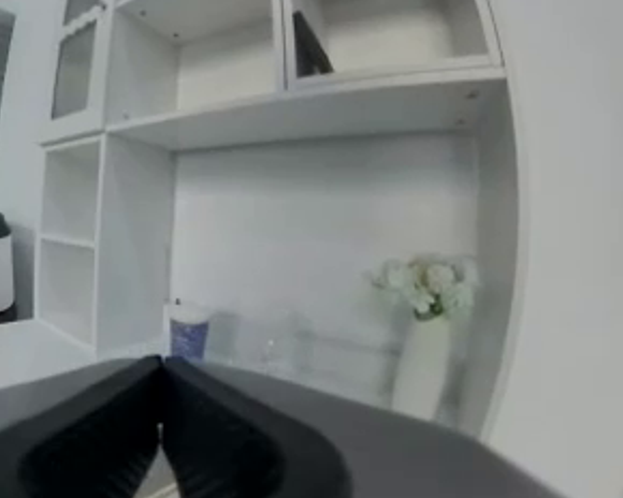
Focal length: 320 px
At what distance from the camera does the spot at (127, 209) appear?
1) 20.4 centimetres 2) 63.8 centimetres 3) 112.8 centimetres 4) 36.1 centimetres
2)

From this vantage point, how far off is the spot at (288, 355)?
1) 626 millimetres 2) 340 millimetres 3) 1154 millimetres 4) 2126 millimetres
1)

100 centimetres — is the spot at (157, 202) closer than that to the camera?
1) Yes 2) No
1)

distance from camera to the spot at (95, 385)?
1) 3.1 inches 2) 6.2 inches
1)

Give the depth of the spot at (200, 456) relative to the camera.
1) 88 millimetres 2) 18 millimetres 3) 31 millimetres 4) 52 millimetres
1)

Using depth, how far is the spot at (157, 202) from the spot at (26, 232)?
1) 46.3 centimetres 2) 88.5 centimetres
2)

